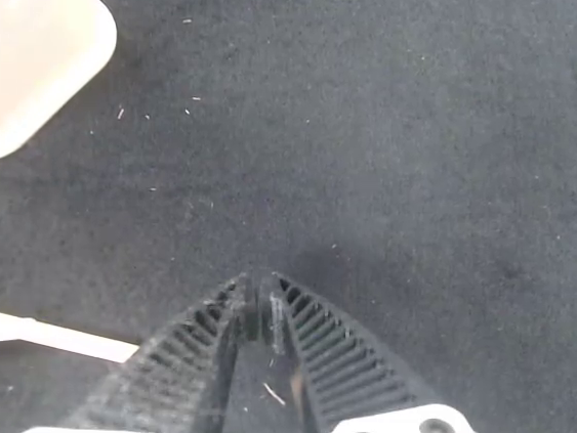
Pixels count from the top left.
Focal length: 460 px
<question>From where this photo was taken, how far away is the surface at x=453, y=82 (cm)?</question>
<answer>about 17.3 cm</answer>
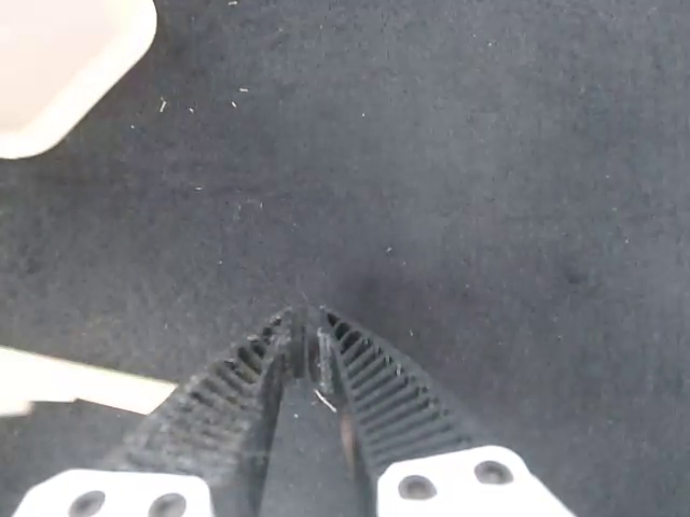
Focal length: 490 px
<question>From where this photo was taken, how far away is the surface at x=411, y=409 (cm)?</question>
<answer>about 9.2 cm</answer>
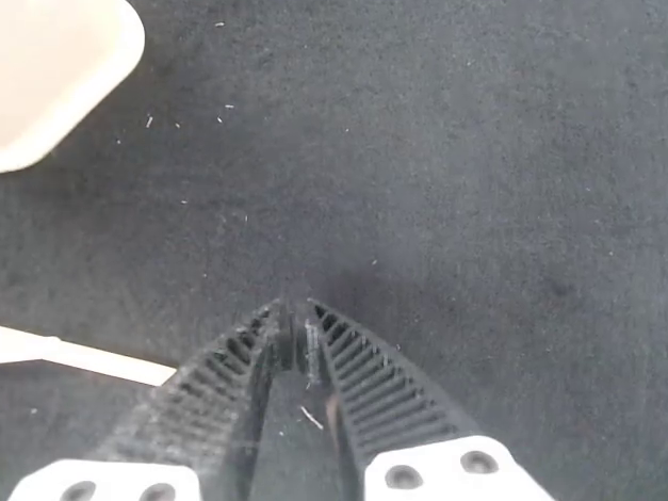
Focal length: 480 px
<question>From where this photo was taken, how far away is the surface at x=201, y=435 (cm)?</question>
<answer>about 8.3 cm</answer>
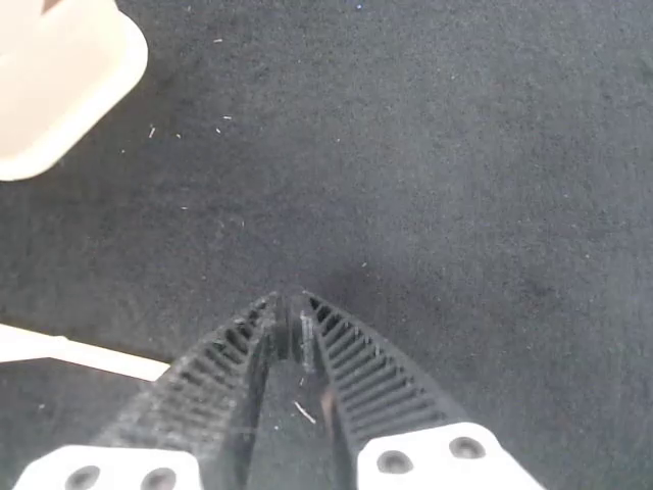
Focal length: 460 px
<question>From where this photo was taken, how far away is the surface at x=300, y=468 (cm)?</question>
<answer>about 14.1 cm</answer>
